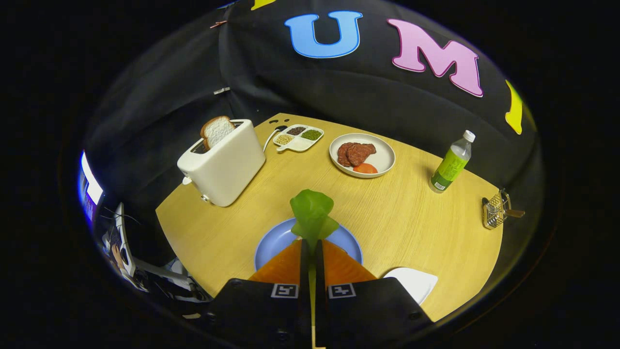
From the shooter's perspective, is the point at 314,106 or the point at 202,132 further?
the point at 314,106

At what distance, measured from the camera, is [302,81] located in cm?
57.5

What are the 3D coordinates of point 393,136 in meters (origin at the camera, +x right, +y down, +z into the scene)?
(0.324, -0.207, 0.573)

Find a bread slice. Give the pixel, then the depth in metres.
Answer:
[217,131], 0.312 metres

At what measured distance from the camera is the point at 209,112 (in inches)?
28.20

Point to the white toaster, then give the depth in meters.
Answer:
(224, 164), 0.315 meters

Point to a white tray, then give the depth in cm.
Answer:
(414, 282), 20.1 cm

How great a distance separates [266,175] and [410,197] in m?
0.402

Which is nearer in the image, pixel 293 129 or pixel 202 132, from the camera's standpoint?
pixel 202 132

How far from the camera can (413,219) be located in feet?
1.022

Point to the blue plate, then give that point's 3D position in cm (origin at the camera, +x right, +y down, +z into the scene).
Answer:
(273,242), at (-8.0, 13.9, 28.3)

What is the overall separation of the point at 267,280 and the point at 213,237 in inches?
13.08

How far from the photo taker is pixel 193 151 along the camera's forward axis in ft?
0.997

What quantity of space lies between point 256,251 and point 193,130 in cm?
88.6

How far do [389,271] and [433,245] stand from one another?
0.126 m

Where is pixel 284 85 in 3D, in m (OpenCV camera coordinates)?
(-0.146, -0.534, 0.629)

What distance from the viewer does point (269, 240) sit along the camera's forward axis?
0.280 m

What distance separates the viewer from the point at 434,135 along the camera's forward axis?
0.456 m

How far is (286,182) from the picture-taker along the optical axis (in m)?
0.422

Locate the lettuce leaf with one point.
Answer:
[312,210]

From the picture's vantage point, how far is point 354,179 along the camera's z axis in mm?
416

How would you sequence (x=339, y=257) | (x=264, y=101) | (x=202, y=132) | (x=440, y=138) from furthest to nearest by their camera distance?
1. (x=264, y=101)
2. (x=440, y=138)
3. (x=202, y=132)
4. (x=339, y=257)
